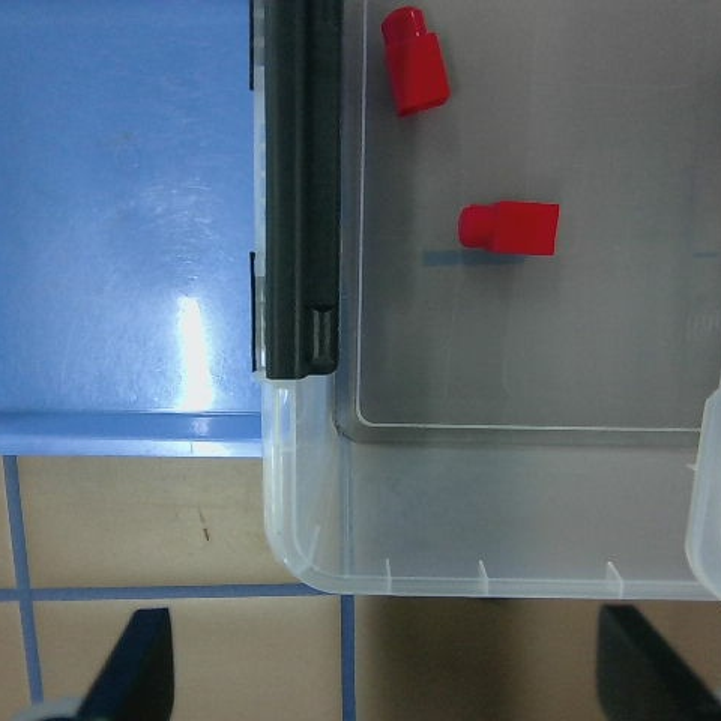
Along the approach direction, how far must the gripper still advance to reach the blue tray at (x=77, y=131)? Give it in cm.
The blue tray at (x=77, y=131) is 31.6 centimetres ahead.
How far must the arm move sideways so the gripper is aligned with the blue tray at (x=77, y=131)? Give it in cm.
Approximately 18.2 centimetres to the left.
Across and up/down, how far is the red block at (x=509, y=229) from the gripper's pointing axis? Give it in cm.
You'd move 9.4 centimetres to the right and 11.1 centimetres up.
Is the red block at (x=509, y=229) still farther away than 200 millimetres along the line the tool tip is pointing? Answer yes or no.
Yes
